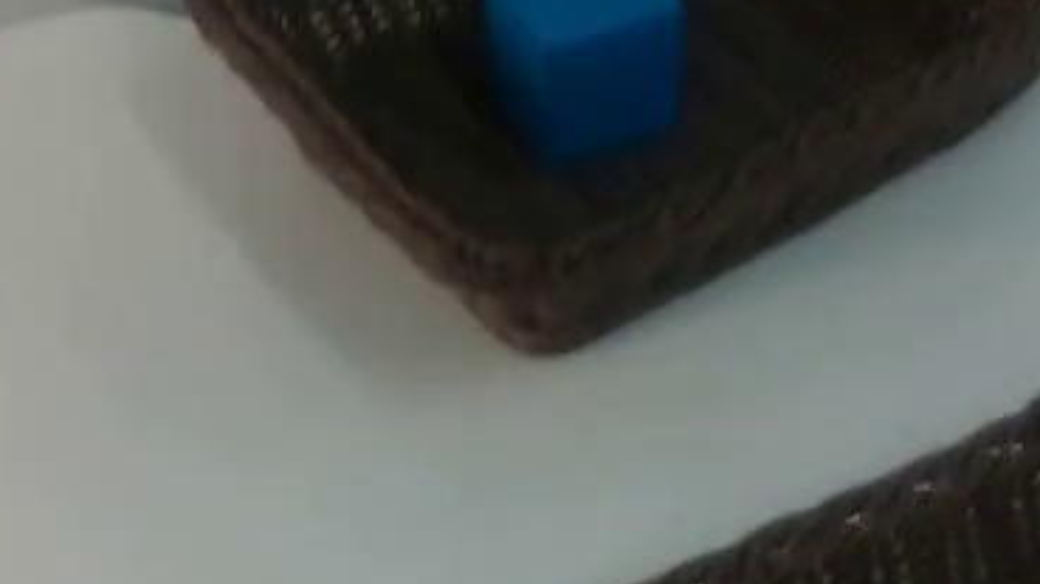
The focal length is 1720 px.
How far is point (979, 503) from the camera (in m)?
0.46
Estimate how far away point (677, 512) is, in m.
0.52
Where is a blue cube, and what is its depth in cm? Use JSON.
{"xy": [582, 7], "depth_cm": 54.7}
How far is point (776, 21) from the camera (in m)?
0.63
